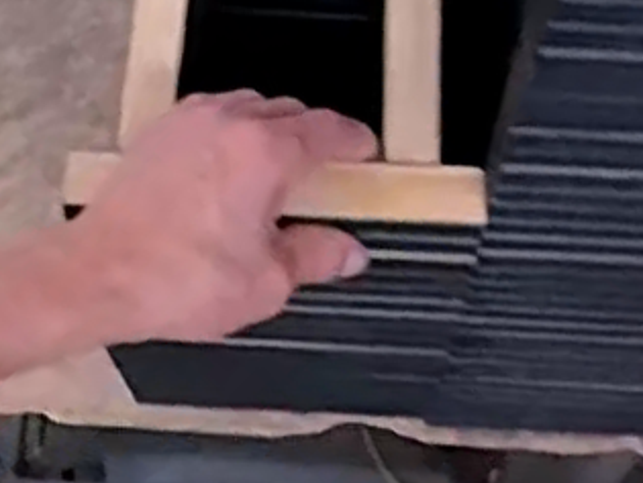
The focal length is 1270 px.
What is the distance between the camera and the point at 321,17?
740 millimetres

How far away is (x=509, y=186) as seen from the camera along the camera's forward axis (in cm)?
52.2

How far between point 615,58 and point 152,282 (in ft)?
0.60

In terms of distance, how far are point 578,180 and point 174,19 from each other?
201 millimetres

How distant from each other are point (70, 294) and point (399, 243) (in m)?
0.16

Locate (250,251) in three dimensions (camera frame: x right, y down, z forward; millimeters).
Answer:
(-28, 4, 492)

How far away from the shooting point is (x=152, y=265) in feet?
1.55

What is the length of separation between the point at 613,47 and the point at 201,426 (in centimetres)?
46.3

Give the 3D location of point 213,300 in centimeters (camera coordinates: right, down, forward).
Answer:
(-4.2, 2.3, 49.5)

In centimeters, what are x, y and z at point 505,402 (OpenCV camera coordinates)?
(11.0, 9.7, 76.8)

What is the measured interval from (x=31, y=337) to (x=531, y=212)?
0.21 metres

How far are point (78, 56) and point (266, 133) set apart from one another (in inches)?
17.45

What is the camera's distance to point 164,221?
0.48 metres

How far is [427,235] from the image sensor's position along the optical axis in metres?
0.55

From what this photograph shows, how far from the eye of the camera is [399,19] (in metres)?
0.59

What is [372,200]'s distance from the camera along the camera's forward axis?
540 mm

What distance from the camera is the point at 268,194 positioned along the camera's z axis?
0.50 m

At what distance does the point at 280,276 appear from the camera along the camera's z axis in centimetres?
50.6
